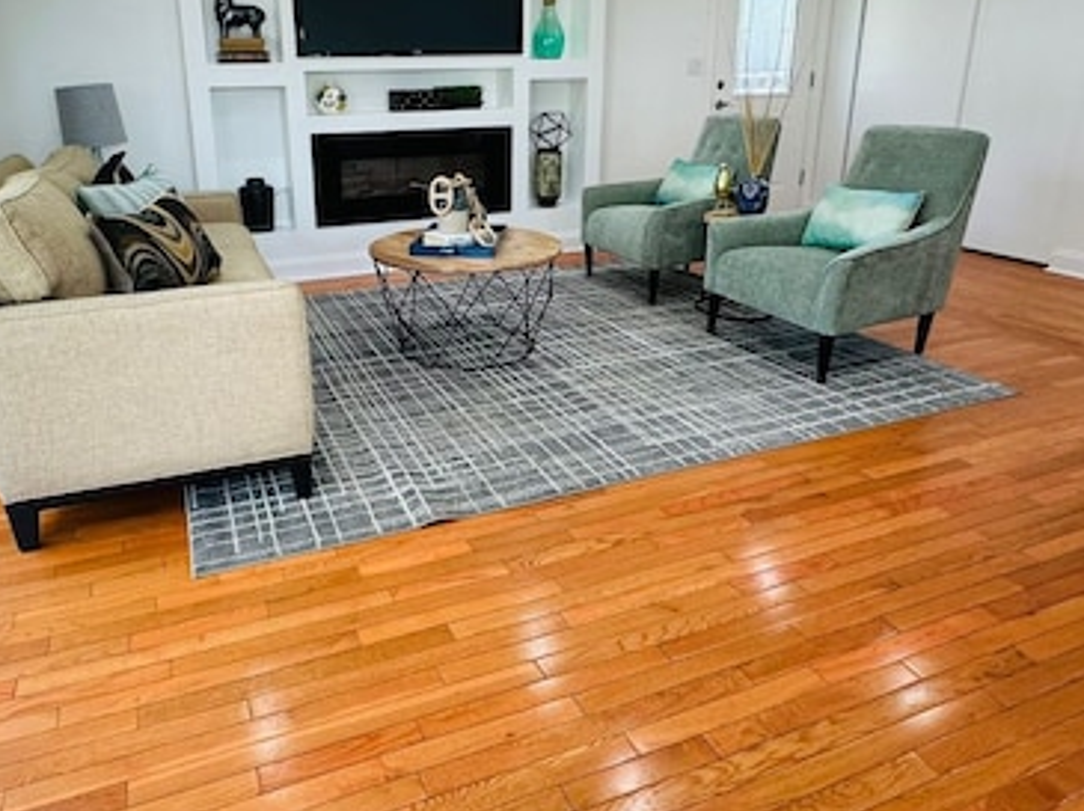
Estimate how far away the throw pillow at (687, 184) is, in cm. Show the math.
Endpoints: (659, 182), (716, 182)
Physical size: about 30.4 cm
Apparent size = 716 - 659 = 57 px
Focal length: about 750 px
Depth = focal length * physical size / apparent size = 750 * 30.4 / 57 = 400.0 cm
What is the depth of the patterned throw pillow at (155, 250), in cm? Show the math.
Endpoints: (103, 261), (208, 235)
Physical size: about 31.8 cm
Apparent size = sqrt((208 - 103)^2 + (261 - 235)^2) = 108 px
Depth = focal length * physical size / apparent size = 750 * 31.8 / 108 = 220.8 cm
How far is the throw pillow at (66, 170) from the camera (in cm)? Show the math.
Endpoints: (51, 151), (89, 181)
Physical size: about 21.0 cm
Apparent size = sqrt((89 - 51)^2 + (181 - 151)^2) = 48 px
Depth = focal length * physical size / apparent size = 750 * 21.0 / 48 = 328.1 cm
